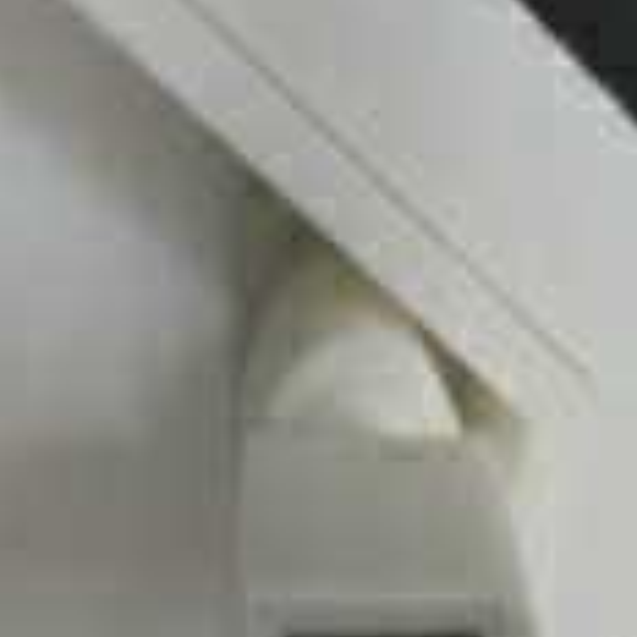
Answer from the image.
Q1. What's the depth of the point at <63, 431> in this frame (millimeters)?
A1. approximately 146 mm

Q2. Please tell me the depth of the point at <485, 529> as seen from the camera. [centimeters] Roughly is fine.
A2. approximately 9 cm

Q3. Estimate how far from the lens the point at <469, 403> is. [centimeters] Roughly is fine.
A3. approximately 13 cm

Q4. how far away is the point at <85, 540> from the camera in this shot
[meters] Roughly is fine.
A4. approximately 0.15 m

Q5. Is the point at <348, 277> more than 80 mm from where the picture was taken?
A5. yep

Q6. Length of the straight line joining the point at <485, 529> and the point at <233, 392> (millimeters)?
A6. approximately 69 mm

